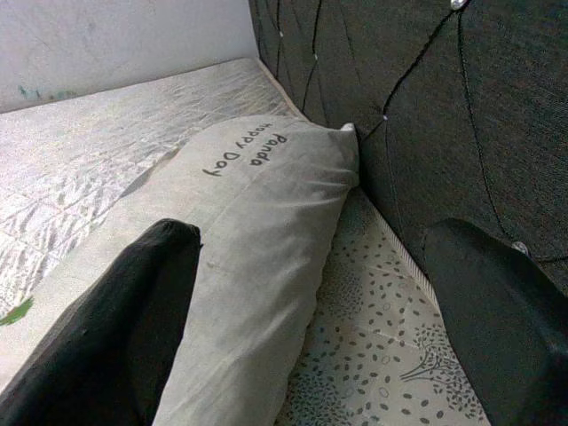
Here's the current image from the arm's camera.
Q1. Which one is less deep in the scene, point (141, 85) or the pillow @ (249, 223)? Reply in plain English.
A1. Of point (141, 85) and the pillow @ (249, 223), the shallower in depth is the pillow @ (249, 223).

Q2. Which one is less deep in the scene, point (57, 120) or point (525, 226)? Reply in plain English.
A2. Of point (57, 120) and point (525, 226), the shallower in depth is point (525, 226).

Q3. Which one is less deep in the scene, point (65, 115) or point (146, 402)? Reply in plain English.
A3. Of point (65, 115) and point (146, 402), the shallower in depth is point (146, 402).

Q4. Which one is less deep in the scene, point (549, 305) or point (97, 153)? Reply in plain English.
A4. Of point (549, 305) and point (97, 153), the shallower in depth is point (549, 305).

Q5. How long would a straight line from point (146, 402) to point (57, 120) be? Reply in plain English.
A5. Measured point to point, point (146, 402) and point (57, 120) are 50.2 in apart.

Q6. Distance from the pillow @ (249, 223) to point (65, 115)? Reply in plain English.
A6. Between point (65, 115) and the pillow @ (249, 223), the distance is 40.4 in.

